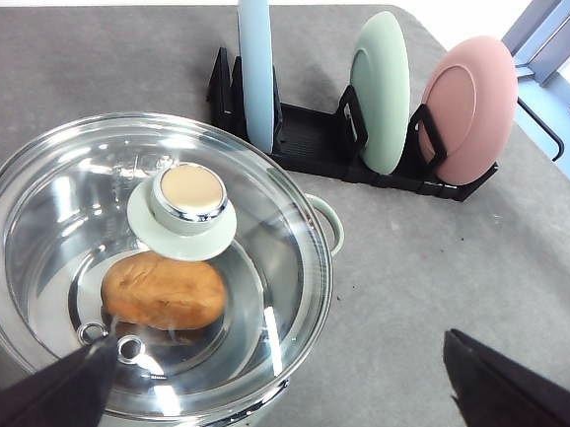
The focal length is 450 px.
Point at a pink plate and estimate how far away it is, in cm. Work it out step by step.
Pixel: (467, 109)
Opposite edges: (455, 184), (480, 36)
Size in pixels = √((480 − 455)² + (184 − 36)²) = 150 px
Real size ≈ 19.4 cm
Distance from the camera = focal length × real size ÷ size in pixels = 450 × 19.4 ÷ 150 = 58.2 cm
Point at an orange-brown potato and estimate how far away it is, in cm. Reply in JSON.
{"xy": [163, 290], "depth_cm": 33.8}
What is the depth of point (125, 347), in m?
0.265
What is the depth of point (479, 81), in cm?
55.4
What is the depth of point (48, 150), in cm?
32.3
